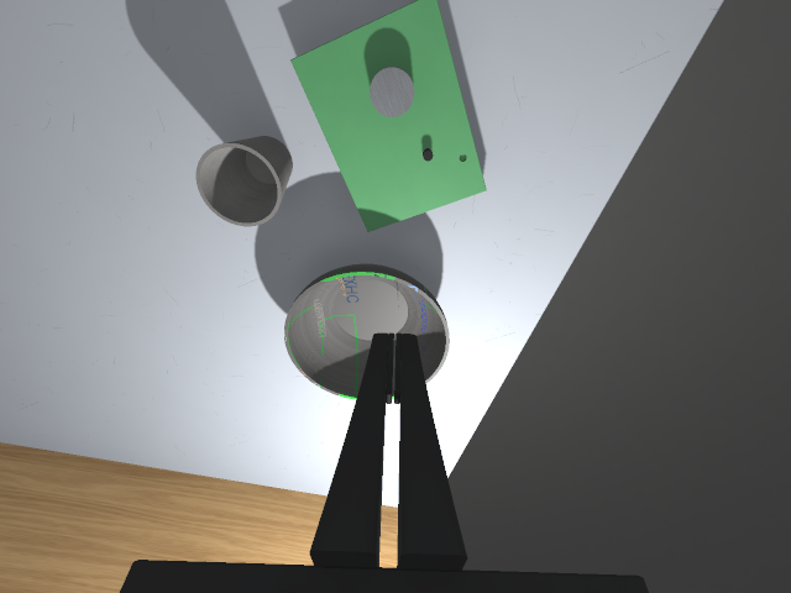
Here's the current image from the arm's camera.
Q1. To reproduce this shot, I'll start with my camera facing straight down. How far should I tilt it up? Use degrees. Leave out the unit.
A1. 33

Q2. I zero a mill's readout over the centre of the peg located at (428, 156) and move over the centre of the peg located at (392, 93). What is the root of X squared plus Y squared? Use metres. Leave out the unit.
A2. 0.06

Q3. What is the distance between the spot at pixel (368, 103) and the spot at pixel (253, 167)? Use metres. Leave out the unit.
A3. 0.13

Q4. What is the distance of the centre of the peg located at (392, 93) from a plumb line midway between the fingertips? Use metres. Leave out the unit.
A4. 0.05

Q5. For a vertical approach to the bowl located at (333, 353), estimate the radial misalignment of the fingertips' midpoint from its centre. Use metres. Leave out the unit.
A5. 0.19

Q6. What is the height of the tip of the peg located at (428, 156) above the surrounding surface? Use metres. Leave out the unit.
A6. 0.01

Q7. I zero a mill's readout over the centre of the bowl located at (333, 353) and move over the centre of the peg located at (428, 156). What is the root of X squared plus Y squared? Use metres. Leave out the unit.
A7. 0.19

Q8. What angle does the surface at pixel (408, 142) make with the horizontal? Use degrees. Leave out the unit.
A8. 0

